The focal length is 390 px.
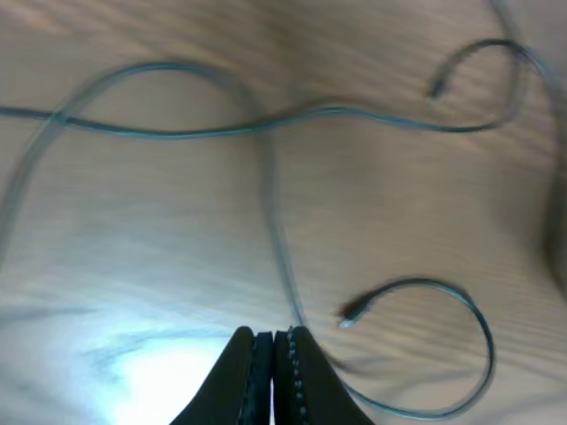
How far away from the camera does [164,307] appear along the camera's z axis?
0.877 ft

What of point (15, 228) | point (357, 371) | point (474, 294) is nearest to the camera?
point (15, 228)

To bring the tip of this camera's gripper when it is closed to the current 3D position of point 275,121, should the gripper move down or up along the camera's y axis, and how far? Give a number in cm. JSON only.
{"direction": "up", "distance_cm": 10.3}

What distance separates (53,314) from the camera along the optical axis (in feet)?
0.826

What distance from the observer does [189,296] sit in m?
0.271

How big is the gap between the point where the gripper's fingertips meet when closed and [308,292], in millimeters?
198

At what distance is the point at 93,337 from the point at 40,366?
1.49 inches

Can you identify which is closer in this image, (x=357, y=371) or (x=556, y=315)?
(x=357, y=371)

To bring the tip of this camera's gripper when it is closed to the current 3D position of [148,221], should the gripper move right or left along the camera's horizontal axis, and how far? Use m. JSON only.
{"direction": "left", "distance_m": 0.091}

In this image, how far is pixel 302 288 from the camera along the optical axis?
28.9 centimetres

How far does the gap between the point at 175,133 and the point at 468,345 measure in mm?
286

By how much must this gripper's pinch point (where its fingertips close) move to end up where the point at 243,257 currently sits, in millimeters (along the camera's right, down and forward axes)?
(-26, -1, 185)

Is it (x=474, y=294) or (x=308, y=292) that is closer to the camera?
(x=308, y=292)

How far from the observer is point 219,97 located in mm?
280

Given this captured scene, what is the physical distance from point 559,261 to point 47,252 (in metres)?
0.410

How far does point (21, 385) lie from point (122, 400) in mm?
65

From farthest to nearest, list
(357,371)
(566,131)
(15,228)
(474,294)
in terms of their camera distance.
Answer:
(566,131) → (474,294) → (357,371) → (15,228)

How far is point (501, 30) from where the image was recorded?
334 mm

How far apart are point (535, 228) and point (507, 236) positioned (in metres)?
0.030

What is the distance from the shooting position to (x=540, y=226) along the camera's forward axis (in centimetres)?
33.6

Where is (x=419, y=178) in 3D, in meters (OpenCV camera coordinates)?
(0.110, -0.027, 0.313)

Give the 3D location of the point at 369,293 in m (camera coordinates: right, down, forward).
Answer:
(0.066, 0.063, 0.300)

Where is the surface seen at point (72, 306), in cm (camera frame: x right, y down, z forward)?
(-14.3, 6.4, 25.4)

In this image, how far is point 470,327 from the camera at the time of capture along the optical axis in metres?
0.319

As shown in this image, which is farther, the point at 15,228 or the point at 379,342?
the point at 379,342

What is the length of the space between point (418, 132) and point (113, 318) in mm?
270

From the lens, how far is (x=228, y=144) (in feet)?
0.920
